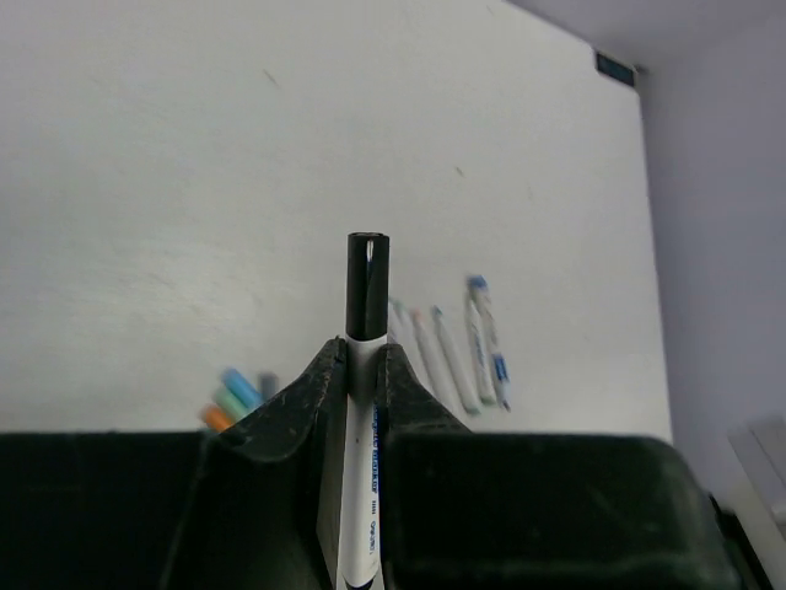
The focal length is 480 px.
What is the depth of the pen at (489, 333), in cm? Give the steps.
Actual size ≈ 14.5 cm
Edge pixels: (475, 276), (509, 409)
Size in the image = √((509 − 475)² + (409 − 276)²) = 137 px
Depth = focal length × actual size ÷ size in the image = 480 × 14.5 ÷ 137 = 50.8 cm
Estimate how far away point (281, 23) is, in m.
0.390
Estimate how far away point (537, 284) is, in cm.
54.8
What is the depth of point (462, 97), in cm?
50.2
